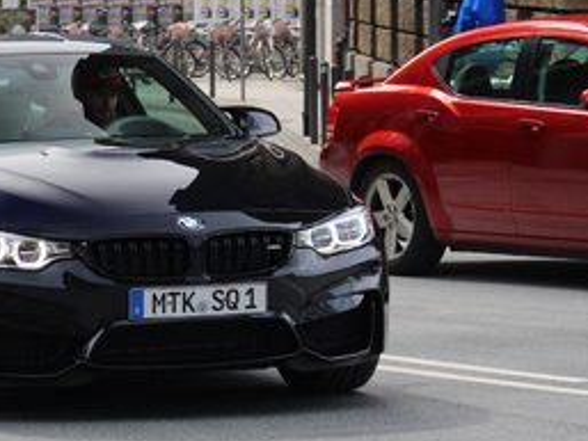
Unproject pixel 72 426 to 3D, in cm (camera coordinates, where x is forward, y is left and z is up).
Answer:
(1088, 75, -70)

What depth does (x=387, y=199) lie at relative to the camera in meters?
18.3

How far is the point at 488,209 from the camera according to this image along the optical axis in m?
17.5

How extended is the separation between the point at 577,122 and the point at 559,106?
260 millimetres

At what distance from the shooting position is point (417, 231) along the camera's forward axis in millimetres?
18107

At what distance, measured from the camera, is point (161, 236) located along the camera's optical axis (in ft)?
35.4

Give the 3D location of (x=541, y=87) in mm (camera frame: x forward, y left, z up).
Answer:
(17211, -1318, 708)

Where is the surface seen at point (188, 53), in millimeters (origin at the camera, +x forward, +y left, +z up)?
(59721, 1957, 3107)

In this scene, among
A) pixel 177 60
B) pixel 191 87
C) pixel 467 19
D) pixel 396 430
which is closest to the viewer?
pixel 396 430

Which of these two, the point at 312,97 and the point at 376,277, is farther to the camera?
the point at 312,97

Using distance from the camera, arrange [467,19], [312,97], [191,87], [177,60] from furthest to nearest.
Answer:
[177,60]
[312,97]
[467,19]
[191,87]

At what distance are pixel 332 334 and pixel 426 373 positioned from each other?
1397mm

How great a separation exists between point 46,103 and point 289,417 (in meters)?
1.85

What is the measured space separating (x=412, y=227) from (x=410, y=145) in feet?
1.57

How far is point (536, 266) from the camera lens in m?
19.0

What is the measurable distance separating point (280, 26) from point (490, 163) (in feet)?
142

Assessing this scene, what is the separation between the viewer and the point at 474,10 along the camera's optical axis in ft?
76.5

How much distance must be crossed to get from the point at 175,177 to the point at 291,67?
160ft

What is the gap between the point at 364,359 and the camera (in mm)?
11356

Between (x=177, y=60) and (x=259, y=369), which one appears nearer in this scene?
(x=259, y=369)

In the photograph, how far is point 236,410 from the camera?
11275mm

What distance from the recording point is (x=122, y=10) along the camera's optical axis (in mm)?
71966

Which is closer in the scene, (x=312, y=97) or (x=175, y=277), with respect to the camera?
(x=175, y=277)
